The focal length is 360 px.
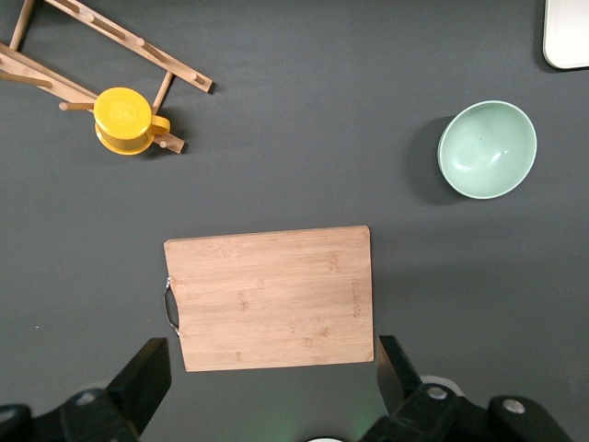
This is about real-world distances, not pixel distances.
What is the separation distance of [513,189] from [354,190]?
0.251 m

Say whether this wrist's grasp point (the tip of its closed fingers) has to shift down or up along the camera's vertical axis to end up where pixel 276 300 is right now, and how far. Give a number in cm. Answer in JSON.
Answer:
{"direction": "down", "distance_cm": 6.3}

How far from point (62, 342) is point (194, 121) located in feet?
1.511

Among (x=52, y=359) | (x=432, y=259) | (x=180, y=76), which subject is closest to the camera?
(x=180, y=76)

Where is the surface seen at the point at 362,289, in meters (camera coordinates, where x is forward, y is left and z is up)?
(0.585, -0.106, -0.106)

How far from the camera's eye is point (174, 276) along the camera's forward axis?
58.8cm

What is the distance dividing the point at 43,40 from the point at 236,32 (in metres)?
0.287

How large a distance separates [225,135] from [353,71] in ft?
0.705

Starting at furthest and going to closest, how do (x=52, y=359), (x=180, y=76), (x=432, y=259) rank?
(x=52, y=359)
(x=432, y=259)
(x=180, y=76)

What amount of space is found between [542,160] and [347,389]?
0.498 m

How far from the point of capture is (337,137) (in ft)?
1.795

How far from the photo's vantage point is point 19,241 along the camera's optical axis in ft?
1.944

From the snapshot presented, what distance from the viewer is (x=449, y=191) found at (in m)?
0.561

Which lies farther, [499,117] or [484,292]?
[484,292]

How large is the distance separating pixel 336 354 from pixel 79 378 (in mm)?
470

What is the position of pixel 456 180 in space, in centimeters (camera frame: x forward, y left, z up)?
(53.6, -24.0, 6.8)

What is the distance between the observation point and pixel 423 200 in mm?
564

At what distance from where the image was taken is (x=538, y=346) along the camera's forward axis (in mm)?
613

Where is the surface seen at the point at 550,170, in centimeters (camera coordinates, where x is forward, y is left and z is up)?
(55.0, -39.5, 8.4)

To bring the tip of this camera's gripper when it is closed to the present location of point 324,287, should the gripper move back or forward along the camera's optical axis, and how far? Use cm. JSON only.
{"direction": "forward", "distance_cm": 42.1}

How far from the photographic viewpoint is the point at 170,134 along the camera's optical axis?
1.774 ft

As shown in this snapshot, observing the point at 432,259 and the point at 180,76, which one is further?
the point at 432,259

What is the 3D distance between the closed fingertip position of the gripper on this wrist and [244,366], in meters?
0.503

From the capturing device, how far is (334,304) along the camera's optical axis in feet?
1.941

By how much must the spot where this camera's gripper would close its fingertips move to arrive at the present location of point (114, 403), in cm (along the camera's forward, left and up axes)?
(-5.7, 4.5, 0.8)

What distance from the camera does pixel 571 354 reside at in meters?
0.615

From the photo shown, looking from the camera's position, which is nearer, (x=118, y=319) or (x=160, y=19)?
(x=160, y=19)
